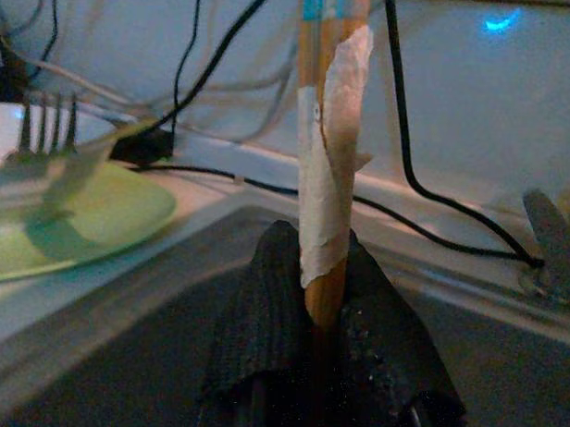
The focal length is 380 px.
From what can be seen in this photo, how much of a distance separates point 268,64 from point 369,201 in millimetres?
167

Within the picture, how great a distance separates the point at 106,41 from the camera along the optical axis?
1.441 ft

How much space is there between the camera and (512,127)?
29.8cm

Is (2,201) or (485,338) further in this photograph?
(485,338)

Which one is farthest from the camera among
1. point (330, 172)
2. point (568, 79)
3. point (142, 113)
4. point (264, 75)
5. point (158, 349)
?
point (142, 113)

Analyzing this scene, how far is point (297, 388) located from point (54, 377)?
16.1 centimetres

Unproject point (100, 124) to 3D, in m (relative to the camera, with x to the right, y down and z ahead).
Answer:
(-0.149, -0.072, 0.295)

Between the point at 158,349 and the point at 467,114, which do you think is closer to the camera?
the point at 158,349

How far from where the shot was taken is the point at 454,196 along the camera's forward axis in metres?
0.332

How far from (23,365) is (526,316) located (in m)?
0.309

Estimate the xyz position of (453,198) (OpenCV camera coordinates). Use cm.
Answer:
(15.1, -1.4, 33.3)

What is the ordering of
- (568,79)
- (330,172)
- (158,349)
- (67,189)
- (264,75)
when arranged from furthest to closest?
(264,75), (568,79), (67,189), (158,349), (330,172)

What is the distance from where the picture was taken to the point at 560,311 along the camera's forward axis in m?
0.270

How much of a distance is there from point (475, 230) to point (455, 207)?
0.094ft

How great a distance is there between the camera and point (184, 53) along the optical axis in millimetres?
394

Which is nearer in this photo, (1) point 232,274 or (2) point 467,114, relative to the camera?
(1) point 232,274

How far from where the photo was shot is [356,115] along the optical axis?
0.062m

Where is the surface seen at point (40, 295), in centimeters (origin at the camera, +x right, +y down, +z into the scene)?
(-14.0, 4.7, 20.9)

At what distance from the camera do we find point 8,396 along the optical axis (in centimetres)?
15.4

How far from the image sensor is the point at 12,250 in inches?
9.20

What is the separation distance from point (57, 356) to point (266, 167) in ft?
0.885

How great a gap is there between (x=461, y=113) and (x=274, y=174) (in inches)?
7.37

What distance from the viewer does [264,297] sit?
6.4 centimetres
